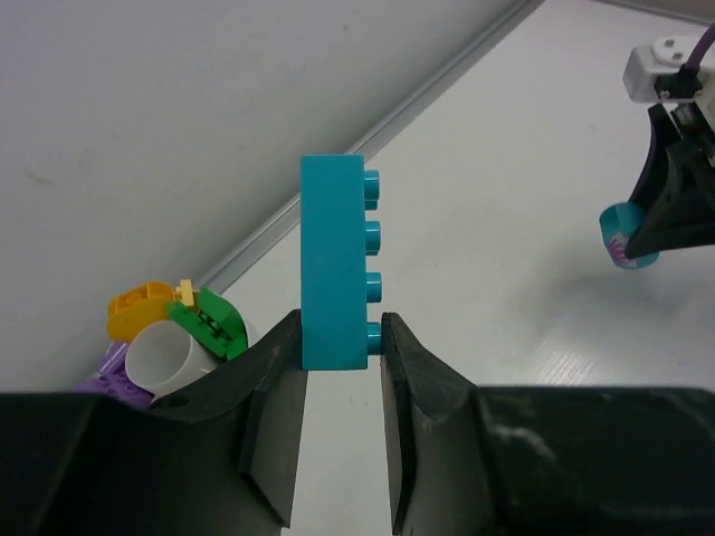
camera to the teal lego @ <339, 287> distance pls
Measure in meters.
Roughly 0.125 m.
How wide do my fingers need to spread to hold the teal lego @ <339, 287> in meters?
Roughly 0.019 m.
